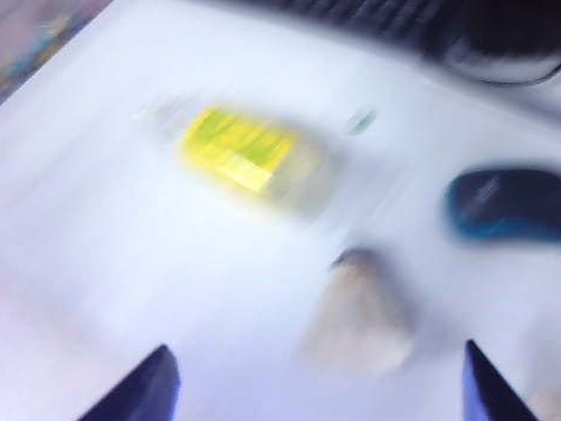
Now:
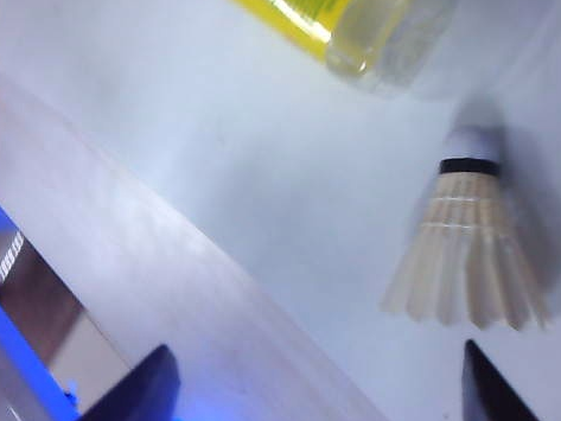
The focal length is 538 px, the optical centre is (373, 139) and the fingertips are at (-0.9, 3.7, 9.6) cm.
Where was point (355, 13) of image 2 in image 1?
[284, 165]
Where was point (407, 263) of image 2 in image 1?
[316, 318]
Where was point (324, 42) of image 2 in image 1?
[264, 179]
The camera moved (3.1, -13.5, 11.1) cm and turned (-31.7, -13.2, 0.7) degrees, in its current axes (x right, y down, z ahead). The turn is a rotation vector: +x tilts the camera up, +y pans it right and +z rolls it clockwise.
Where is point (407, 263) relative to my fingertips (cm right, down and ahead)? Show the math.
In image 1: (316, 318)
Lens distortion: small
Corrected for the turn = (316, 318) rotated by (31.7, 13.2, -0.7) degrees = (444, 10)
Shift in y = 10 - 263 = -253 px
Pixels from centre = 10 - 139 = -129 px
Depth = (focal length · move down - pixels from centre · move ahead) / shift = (538 · (-13.5) - (-129) · 11.1) / (-253) = (-7263 - (-1431.9)) / (-253) = -5831.1 / (-253) = 23.0 cm
Right of the camera = (x - centre x) · depth / focal length = (407 - 373) · 23.0 / 538 = 1.5 cm
Down from the camera = (y - centre y) · depth / focal length = (263 - 139) · 23.0 / 538 = 5.3 cm
Offset = (right, down, depth) - fingertips = (1.5, 5.3, 23.0) - (-0.9, 3.7, 9.6) = (2.4, 1.6, 13.4) cm
Would the fingertips close on that exact spot? no
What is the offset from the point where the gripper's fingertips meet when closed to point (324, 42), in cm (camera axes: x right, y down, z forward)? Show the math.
In image 1: (264, 179)
Lens distortion: small
Corrected for the turn = (264, 179) rotated by (31.7, 13.2, -0.7) degrees = (386, -139)
Shift in y = -139 - 42 = -181 px
Pixels from centre = -139 - 139 = -278 px
Depth = (focal length · move down - pixels from centre · move ahead) / shift = (538 · (-13.5) - (-278) · 11.1) / (-181) = (-7263 - (-3085.8)) / (-181) = -4177.2 / (-181) = 23.1 cm
Right of the camera = (x - centre x) · depth / focal length = (324 - 373) · 23.1 / 538 = -2.1 cm
Down from the camera = (y - centre y) · depth / focal length = (42 - 139) · 23.1 / 538 = -4.2 cm
Offset = (right, down, depth) - fingertips = (-2.1, -4.2, 23.1) - (-0.9, 3.7, 9.6) = (-1.2, -7.9, 13.5) cm
Would the fingertips close on that exact spot? no
